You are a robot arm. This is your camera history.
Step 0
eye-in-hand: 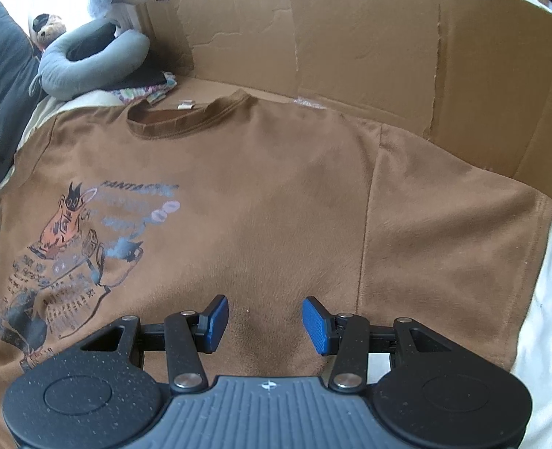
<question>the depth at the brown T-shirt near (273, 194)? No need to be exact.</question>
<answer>24cm</answer>
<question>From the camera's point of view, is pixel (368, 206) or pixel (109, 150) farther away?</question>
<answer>Pixel (109, 150)</answer>
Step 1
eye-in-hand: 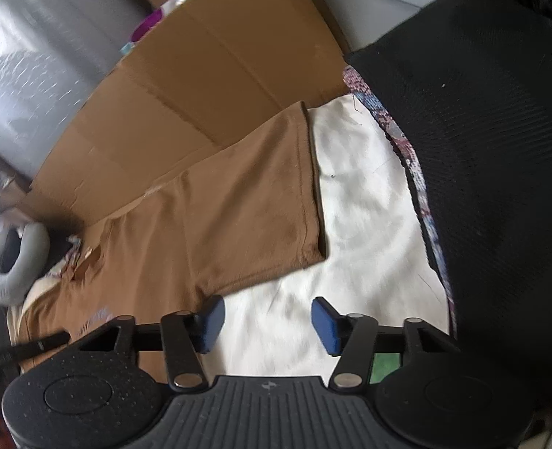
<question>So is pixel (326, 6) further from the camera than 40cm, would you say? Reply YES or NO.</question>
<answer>NO</answer>
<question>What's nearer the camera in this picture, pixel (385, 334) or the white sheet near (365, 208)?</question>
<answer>Pixel (385, 334)</answer>
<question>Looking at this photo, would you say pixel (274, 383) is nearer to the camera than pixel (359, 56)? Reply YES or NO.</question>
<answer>YES</answer>
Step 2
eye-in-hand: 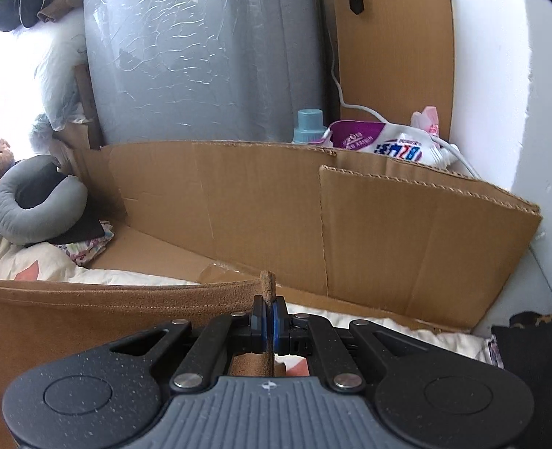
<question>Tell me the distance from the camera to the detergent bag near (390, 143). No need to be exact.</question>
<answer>31cm</answer>
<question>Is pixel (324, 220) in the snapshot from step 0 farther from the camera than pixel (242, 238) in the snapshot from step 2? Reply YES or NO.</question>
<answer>NO</answer>
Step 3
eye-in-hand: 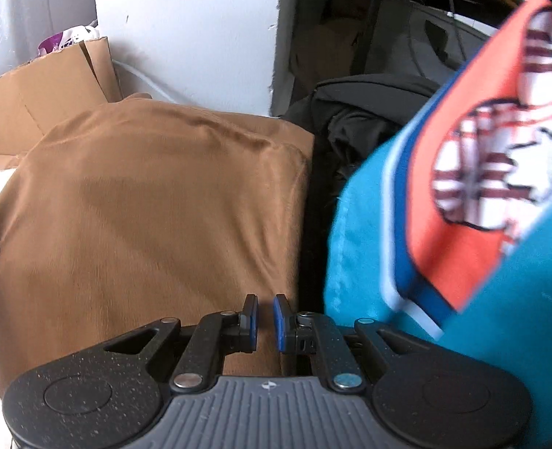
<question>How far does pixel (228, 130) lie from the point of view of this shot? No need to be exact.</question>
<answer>25cm</answer>
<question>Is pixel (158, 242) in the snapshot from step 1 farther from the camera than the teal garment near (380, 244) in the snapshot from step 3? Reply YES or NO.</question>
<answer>YES</answer>
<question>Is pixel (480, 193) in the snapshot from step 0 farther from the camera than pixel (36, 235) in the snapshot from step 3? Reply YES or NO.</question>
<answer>YES</answer>
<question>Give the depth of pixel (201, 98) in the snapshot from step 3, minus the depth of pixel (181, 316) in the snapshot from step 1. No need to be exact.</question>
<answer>23cm</answer>
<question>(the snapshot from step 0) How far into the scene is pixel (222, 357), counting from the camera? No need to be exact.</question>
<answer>16cm</answer>
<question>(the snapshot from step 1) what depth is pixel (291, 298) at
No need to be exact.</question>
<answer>21cm</answer>
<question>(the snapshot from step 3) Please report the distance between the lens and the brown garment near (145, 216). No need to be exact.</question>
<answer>18cm</answer>
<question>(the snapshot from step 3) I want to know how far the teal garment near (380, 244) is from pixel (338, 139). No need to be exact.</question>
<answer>15cm</answer>
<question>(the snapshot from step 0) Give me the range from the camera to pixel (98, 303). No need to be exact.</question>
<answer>19cm</answer>
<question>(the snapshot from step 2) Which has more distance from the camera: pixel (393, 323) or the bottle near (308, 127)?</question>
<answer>The bottle near (308, 127)</answer>
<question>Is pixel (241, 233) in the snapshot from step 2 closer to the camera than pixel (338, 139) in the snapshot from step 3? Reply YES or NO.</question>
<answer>NO</answer>
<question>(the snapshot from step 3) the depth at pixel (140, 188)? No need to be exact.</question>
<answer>19cm</answer>
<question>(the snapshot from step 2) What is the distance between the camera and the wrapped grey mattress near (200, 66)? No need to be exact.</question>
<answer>36cm</answer>
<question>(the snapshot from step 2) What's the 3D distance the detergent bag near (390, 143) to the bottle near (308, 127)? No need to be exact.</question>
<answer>14cm</answer>
